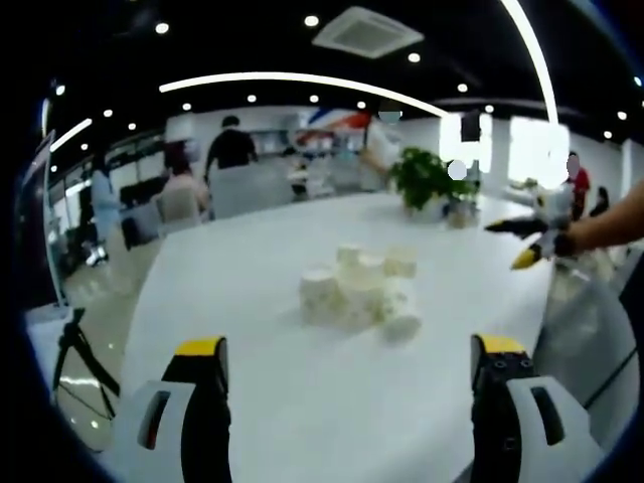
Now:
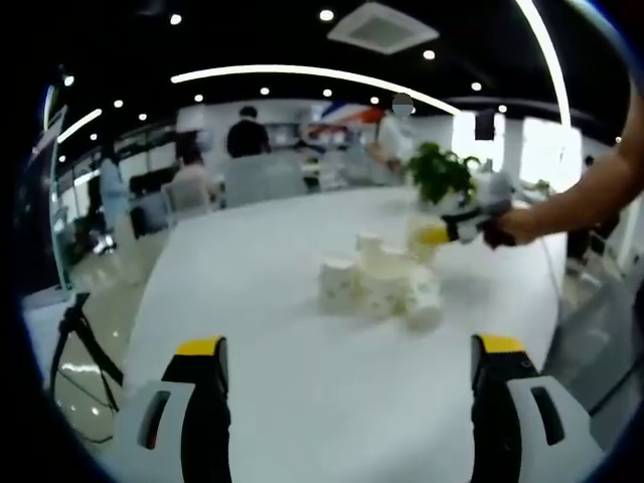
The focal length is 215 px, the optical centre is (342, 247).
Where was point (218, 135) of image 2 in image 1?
[206, 144]
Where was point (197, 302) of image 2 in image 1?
[187, 315]
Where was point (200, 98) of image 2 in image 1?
[188, 106]
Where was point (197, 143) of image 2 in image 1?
[185, 153]
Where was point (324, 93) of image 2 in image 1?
[311, 99]
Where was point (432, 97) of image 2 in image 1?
[418, 99]
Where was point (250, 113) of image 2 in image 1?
[235, 122]
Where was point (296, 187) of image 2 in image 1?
[283, 196]
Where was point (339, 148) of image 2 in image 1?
[327, 154]
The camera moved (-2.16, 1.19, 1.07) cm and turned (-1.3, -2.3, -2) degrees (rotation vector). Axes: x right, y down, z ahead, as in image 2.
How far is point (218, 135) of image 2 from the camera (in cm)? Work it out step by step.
In image 1: (206, 144)
Lens distortion: too large to triangulate
Depth by eye ≈ 368.0 cm
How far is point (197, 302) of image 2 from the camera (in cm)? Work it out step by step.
In image 1: (187, 315)
Lens distortion: too large to triangulate
Depth by eye ≈ 34.0 cm
